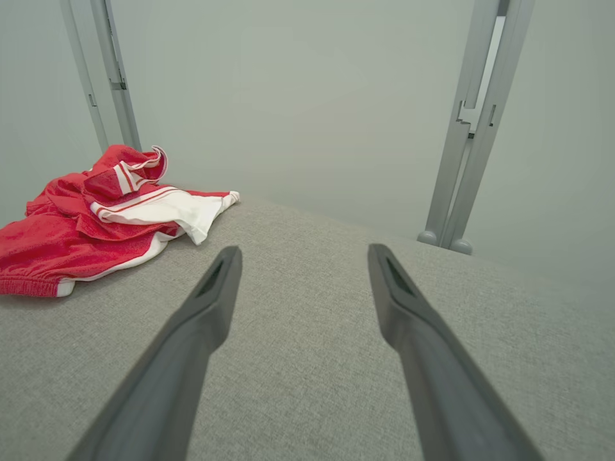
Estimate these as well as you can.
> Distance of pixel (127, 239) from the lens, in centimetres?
32.6 cm
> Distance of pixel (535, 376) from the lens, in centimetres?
22.6 cm
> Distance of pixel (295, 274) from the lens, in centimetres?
31.5 cm
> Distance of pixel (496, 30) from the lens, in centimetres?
50.0 cm
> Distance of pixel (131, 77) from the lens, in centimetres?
94.2 cm
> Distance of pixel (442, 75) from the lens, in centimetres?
55.6 cm
